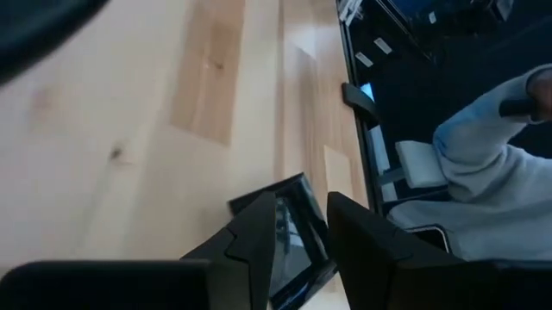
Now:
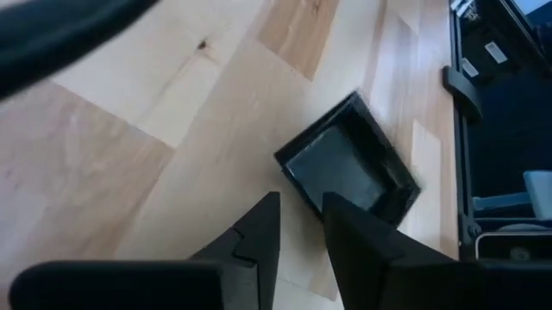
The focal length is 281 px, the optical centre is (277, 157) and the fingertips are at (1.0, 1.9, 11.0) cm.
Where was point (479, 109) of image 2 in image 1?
[375, 115]
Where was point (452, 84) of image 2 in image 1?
[351, 101]
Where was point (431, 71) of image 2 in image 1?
[332, 92]
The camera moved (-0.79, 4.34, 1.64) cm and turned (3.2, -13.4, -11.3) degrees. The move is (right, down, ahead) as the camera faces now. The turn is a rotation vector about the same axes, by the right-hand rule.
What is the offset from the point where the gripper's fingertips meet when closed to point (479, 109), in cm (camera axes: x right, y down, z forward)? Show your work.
Same point in image 1: (375, 115)
Lens distortion: small
With the camera's turn undone = (375, 115) rotated by (-3.2, 13.4, 11.3) degrees = (462, 156)
Shift in y = 156 - 109 = 47 px
Pixels from centre = 156 - 157 = -1 px
Depth = (focal length * move down - pixels from centre * move ahead) / shift = (281 * 4.34 - (-1) * 1.64) / 47 = (1219.54 - (-1.64)) / 47 = 1221.18 / 47 = 26.0 cm
Right of the camera ~ 18.9 cm
Down from the camera ~ -4.5 cm
Offset = (right, down, depth) - fingertips = (18.9, -4.5, 26.0) - (1.0, 1.9, 11.0) = (17.9, -6.4, 15.0) cm
Is that point where the fingertips would close? no
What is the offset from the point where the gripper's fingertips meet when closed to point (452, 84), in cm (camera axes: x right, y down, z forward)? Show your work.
Same point in image 1: (351, 101)
Lens distortion: small
With the camera's turn undone = (351, 101) rotated by (-3.2, 13.4, 11.3) degrees = (435, 136)
Shift in y = 136 - 84 = 52 px
Pixels from centre = 136 - 157 = -21 px
Depth = (focal length * move down - pixels from centre * move ahead) / shift = (281 * 4.34 - (-21) * 1.64) / 52 = (1219.54 - (-34.44)) / 52 = 1253.98 / 52 = 24.1 cm
Right of the camera ~ 15.2 cm
Down from the camera ~ -6.3 cm
Offset = (right, down, depth) - fingertips = (15.2, -6.3, 24.1) - (1.0, 1.9, 11.0) = (14.2, -8.2, 13.1) cm
Is that point where the fingertips would close? no
